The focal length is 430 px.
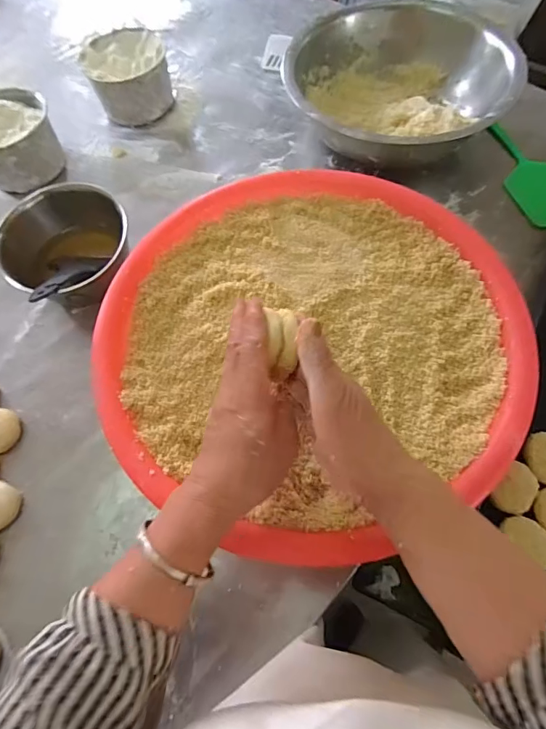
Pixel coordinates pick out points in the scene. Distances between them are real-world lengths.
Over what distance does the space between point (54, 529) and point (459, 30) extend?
37.41 inches

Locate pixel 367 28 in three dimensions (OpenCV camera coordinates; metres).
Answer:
(0.165, -0.587, 0.747)

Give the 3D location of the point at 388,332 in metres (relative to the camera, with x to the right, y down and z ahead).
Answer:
(0.122, -0.034, 0.451)

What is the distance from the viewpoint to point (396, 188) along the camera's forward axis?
1.691ft

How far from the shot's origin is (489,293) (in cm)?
45.9

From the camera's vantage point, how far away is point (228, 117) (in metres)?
0.763

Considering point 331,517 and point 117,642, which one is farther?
point 331,517

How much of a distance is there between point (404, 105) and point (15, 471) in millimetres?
792

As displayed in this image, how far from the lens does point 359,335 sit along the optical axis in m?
0.454

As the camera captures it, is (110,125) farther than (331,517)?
Yes

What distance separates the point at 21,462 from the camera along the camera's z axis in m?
0.543

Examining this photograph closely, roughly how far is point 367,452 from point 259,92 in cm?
76.0

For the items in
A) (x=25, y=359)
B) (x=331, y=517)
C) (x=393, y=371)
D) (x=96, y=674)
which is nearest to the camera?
(x=96, y=674)

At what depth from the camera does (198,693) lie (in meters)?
0.440

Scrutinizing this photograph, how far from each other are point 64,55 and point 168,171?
411 millimetres

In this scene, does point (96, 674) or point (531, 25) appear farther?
point (531, 25)

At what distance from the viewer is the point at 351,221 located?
522mm

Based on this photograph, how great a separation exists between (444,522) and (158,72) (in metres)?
0.788

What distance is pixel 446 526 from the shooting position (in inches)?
10.97

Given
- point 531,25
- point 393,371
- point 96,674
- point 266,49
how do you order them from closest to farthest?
point 96,674
point 393,371
point 266,49
point 531,25

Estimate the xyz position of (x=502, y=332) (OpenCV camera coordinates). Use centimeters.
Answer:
(23.5, -3.2, 44.0)

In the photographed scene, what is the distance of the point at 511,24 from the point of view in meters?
1.452

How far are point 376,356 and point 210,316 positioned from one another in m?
0.183
